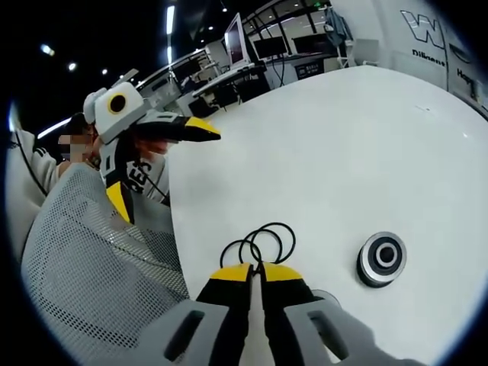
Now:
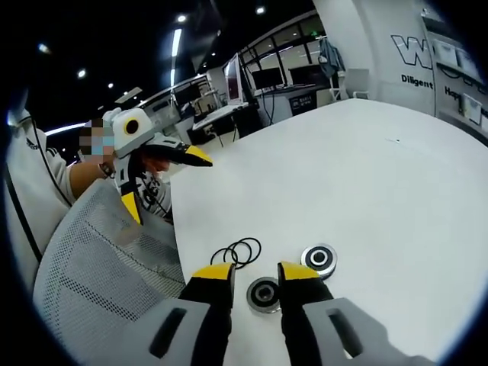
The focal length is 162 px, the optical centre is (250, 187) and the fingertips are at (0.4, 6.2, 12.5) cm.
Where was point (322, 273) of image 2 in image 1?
[390, 279]
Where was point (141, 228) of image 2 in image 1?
[131, 225]
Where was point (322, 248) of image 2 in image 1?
[389, 241]
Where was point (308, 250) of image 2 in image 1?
[371, 243]
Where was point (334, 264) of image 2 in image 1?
[403, 265]
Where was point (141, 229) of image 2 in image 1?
[131, 225]
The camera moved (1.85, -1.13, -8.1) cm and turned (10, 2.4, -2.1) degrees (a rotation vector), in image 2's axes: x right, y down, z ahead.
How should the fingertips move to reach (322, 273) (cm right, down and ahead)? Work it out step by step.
Same point in image 1: (390, 279)
Lens distortion: too large to triangulate
Estimated depth ≈ 14.1 cm
Right of the camera ≈ 7.6 cm
Down from the camera ≈ 9.1 cm
From the fingertips = (right, down, depth) - fingertips = (7.6, 9.1, 14.1) - (0.4, 6.2, 12.5) = (7.2, 2.9, 1.6) cm
Between the fingers? no
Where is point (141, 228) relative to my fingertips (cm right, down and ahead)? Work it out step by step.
Same point in image 1: (131, 225)
Lens distortion: too large to triangulate
Estimated depth ≈ 23.8 cm
Right of the camera ≈ -19.8 cm
Down from the camera ≈ 7.5 cm
From the fingertips = (right, down, depth) - fingertips = (-19.8, 7.5, 23.8) - (0.4, 6.2, 12.5) = (-20.2, 1.3, 11.3) cm
Between the fingers? no
